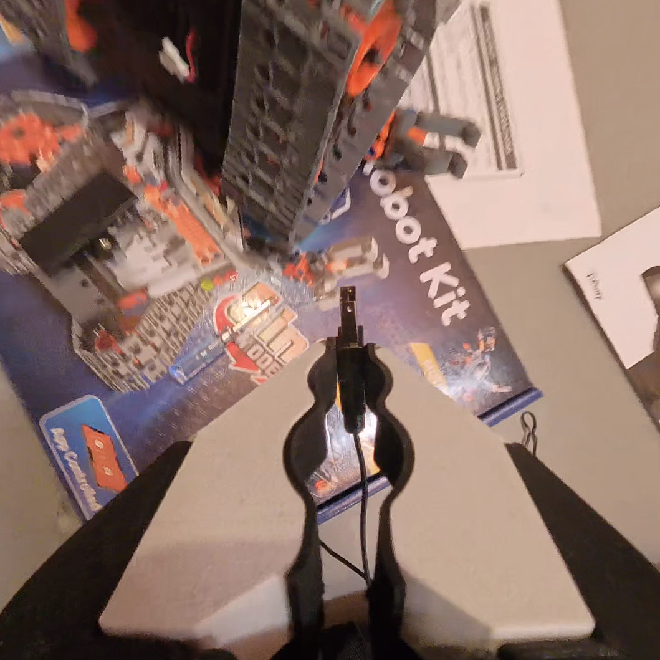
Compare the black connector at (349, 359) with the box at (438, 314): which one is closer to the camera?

The black connector is closest.

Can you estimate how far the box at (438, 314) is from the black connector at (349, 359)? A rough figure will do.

0.12 m or so.

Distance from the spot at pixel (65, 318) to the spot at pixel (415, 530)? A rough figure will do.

About 0.21 m, straight-line.

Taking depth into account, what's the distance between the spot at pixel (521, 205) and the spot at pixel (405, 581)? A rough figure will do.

Straight line: 0.32 m.

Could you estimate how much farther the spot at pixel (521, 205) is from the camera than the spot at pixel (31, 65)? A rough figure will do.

Roughly 0.09 m.

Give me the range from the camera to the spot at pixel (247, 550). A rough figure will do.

It's roughly 0.07 m from the lens.

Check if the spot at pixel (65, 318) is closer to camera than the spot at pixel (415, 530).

no

